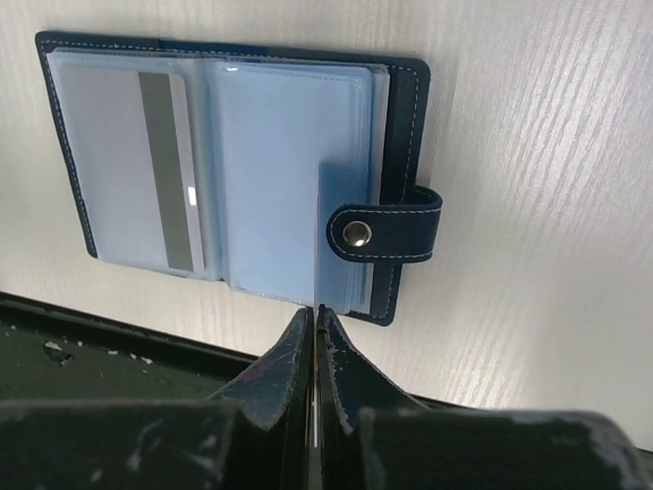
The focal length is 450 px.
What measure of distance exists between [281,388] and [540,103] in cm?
12.6

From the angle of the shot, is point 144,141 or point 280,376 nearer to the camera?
point 280,376

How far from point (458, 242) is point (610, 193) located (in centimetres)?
5.4

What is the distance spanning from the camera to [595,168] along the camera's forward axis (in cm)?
15.1

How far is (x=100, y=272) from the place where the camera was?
0.765 feet

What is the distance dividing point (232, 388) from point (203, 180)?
117mm

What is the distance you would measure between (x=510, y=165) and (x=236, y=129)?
10.0 cm

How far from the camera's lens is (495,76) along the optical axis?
14.7cm

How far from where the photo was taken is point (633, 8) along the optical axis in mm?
130

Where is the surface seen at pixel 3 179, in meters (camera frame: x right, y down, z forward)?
(-0.161, -0.033, 0.221)

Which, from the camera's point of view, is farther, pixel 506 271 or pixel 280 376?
pixel 506 271

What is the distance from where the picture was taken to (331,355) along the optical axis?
99 millimetres

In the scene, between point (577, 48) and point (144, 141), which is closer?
point (577, 48)

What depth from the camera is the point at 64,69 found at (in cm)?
17.7

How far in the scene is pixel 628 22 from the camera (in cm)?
13.2

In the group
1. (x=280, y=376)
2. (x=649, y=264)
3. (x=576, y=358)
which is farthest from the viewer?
(x=576, y=358)

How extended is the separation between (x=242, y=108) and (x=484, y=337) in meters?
0.137

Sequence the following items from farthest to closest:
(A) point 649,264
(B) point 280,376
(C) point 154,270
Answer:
1. (C) point 154,270
2. (A) point 649,264
3. (B) point 280,376

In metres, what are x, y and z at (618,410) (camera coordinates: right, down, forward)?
(0.129, 0.073, 0.192)

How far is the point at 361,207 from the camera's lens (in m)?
0.146

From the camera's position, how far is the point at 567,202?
6.24 inches

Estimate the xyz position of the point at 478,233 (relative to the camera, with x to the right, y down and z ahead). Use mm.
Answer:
(59, -5, 172)

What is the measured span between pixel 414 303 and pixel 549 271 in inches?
2.17
